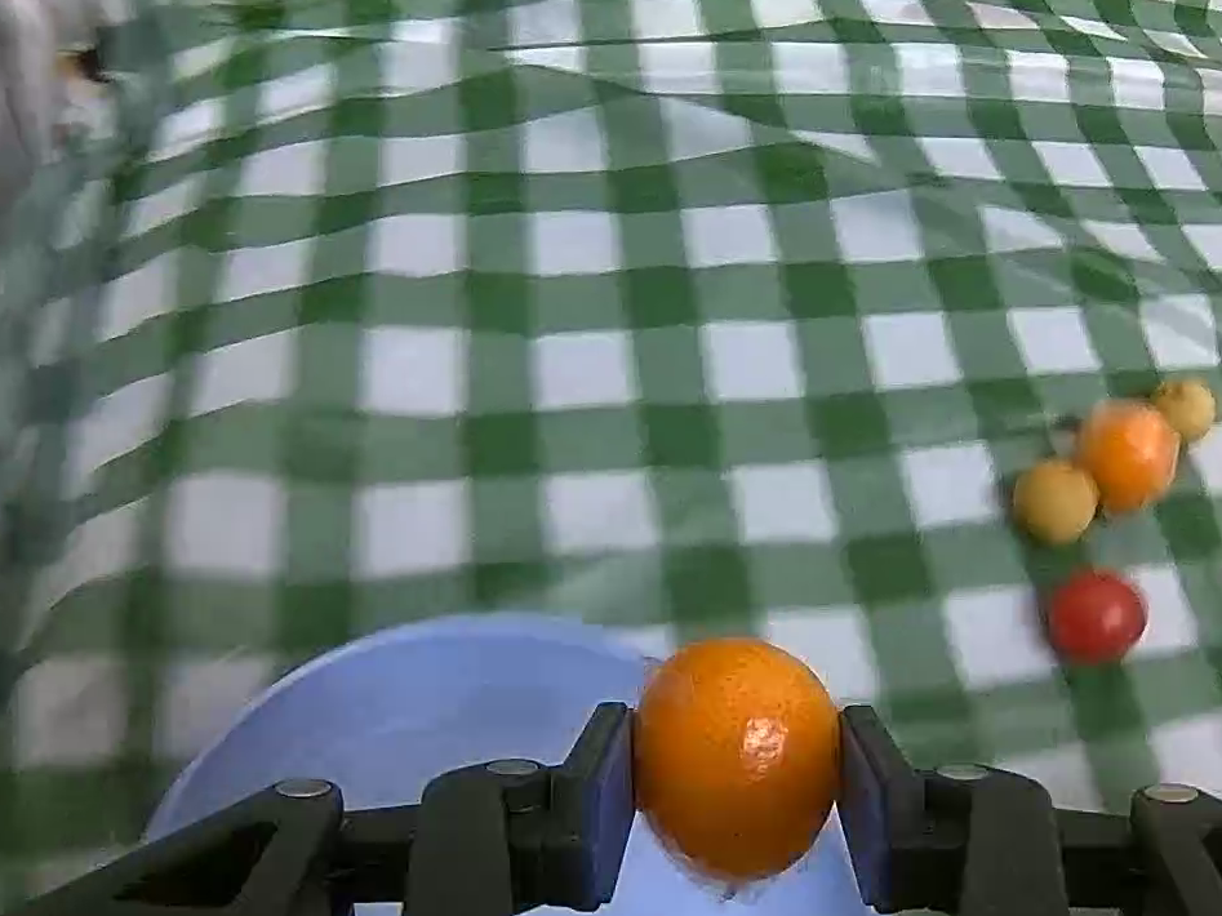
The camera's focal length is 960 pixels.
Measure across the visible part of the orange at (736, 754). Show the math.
Actual size ≈ 3.7 cm
Opposite edges: (736, 637), (736, 881)
Size in the image = 881 − 637 = 244 px
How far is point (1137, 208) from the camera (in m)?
0.413
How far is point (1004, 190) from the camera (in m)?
0.399
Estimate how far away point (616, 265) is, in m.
0.353
